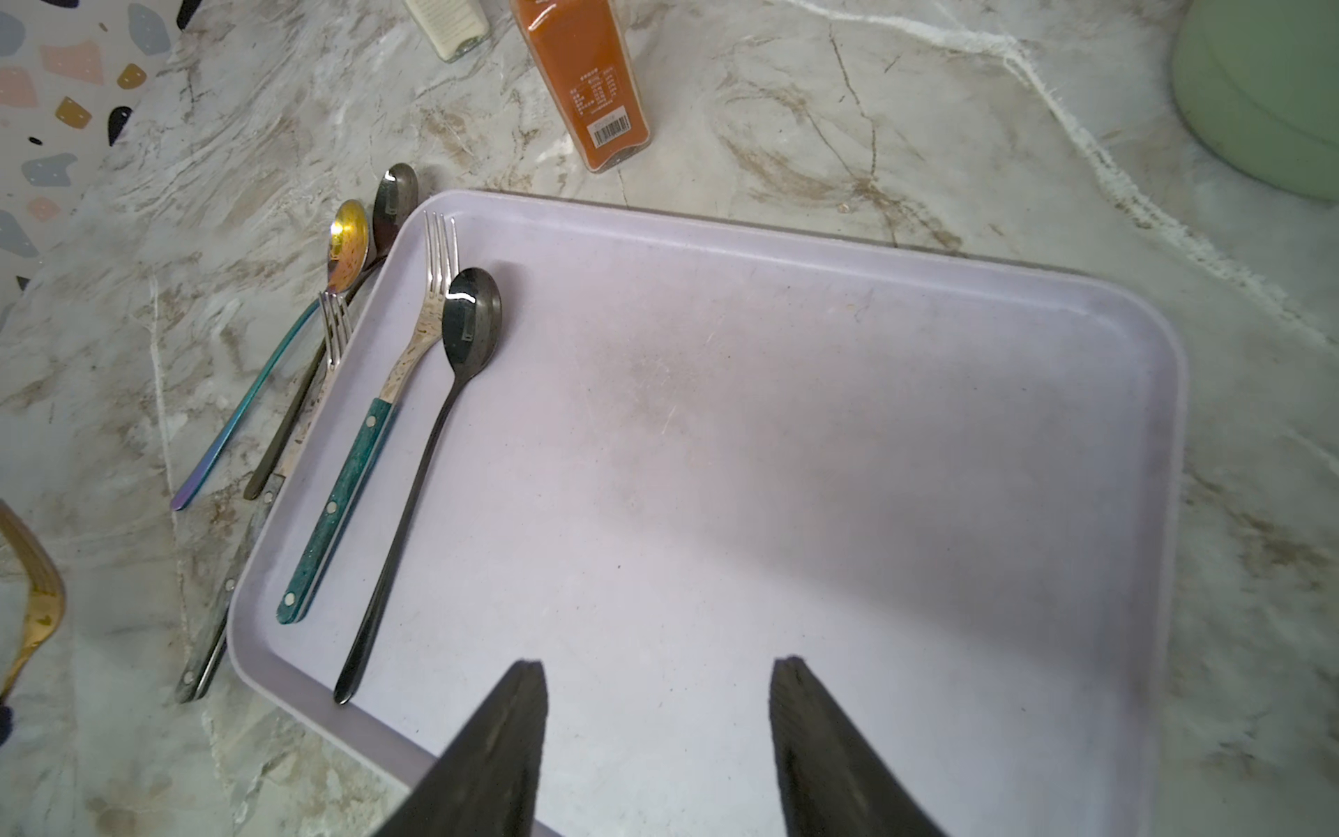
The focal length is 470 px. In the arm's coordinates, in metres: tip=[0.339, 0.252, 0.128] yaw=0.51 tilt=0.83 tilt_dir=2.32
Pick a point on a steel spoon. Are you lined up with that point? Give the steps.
Steel spoon: at (471, 315)
Spot straight below the gripper: (729, 638)
Error right in the picture ≈ -0.123 m
Error up in the picture ≈ 0.142 m
Picture right, in the arm's axes = (cos(yaw), sin(yaw)) = (cos(0.51), sin(0.51)) = (0.873, 0.488)
Picture up, in the arm's axes = (-sin(yaw), cos(yaw)) = (-0.488, 0.873)
Move = error right × picture right + error up × picture up = -0.123 × (0.873, 0.488) + 0.142 × (-0.488, 0.873) = (-0.177, 0.064) m
New position = tip + move = (0.339, 0.252) + (-0.177, 0.064) = (0.162, 0.316) m
Distance to move = √((-0.177)² + 0.064²) = 0.188 m
Lined up (within 0.02 m)? 0.188 ≥ 0.02, so no
